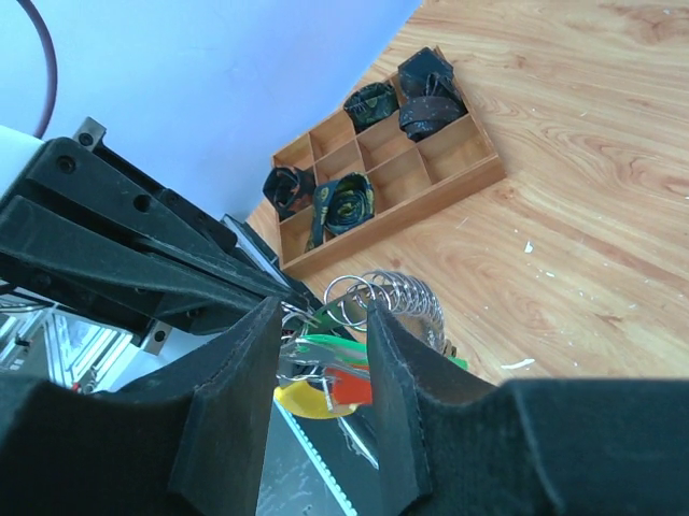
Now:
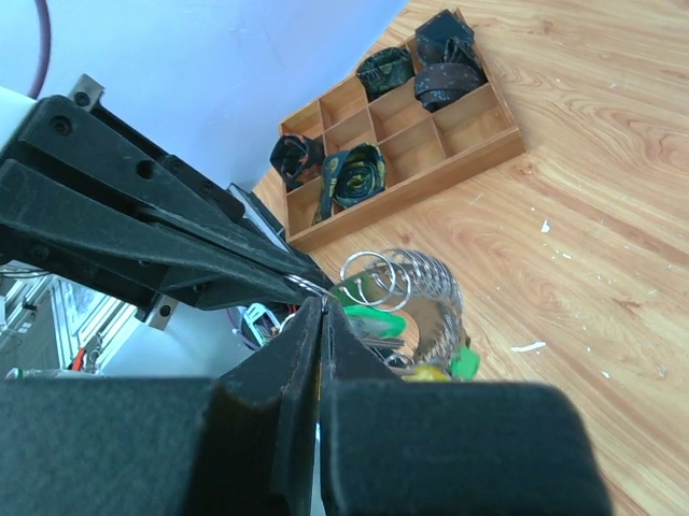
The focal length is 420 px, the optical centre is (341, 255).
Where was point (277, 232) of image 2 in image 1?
[271, 260]
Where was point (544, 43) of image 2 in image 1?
[519, 76]
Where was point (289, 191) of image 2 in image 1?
[281, 221]
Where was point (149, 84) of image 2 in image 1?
[145, 121]
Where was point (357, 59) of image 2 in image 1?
[345, 94]
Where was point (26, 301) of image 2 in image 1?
[19, 337]
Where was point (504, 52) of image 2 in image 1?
[482, 84]
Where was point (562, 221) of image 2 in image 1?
[544, 242]
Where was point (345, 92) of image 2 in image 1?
[333, 125]
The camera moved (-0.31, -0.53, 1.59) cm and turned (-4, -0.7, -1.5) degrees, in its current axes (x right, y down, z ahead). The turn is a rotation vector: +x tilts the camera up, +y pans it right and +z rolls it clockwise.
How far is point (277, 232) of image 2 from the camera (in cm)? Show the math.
Match in image 1: (271, 260)
Lens distortion: small
Corrected for the turn = (271, 260) rotated by (4, 0.7, 1.5) degrees = (276, 229)
Shift in y = 229 - 232 = -3 px, too small to triangulate
Estimated depth ≈ 72.4 cm
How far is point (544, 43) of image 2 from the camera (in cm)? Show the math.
Match in image 1: (519, 76)
Lens distortion: small
Corrected for the turn = (519, 76) rotated by (4, 0.7, 1.5) degrees = (536, 44)
Shift in x = 536 - 544 = -8 px, too small to triangulate
Estimated depth ≈ 56.5 cm
